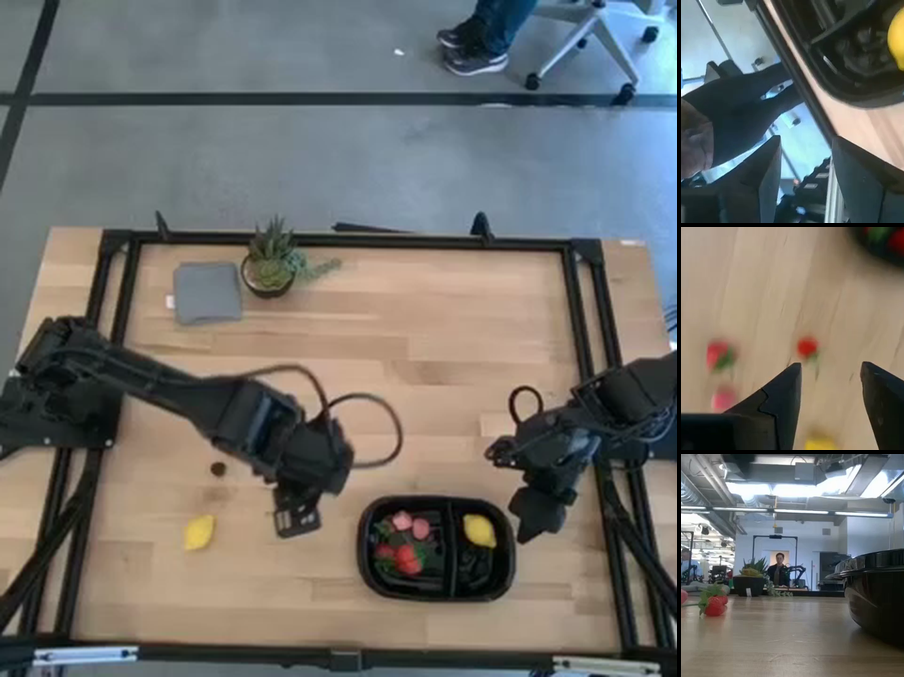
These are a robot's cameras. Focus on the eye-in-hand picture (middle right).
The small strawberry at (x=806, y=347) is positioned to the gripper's left.
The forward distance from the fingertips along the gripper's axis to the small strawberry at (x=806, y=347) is 165 millimetres.
